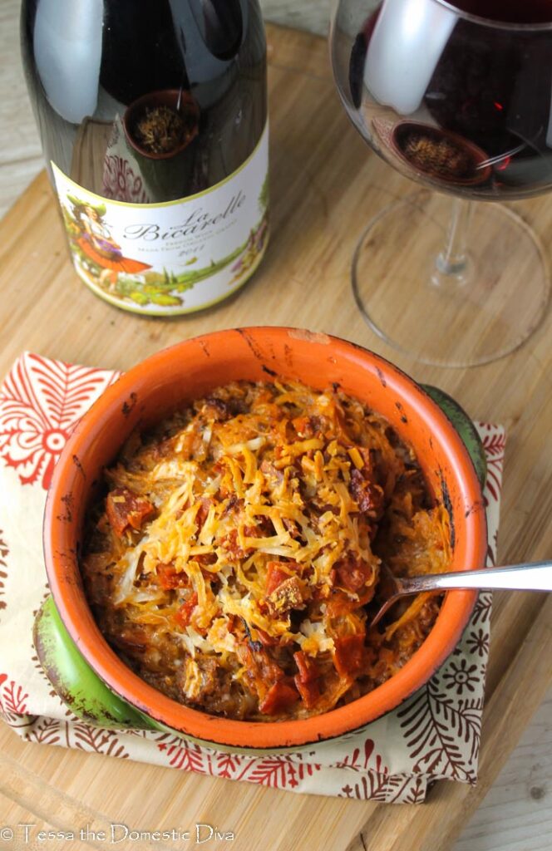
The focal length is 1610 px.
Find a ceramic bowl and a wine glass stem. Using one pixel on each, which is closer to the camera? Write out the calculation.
Ceramic bowl: at (151, 405), depth: about 57.9 cm
Wine glass stem: at (455, 242), depth: about 66.5 cm
Comparison: 57.9 < 66.5
Answer: ceramic bowl
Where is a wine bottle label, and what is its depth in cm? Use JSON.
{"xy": [170, 239], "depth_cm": 60.7}
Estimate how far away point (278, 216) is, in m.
0.69
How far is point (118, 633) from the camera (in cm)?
54.8
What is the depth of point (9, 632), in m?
0.60
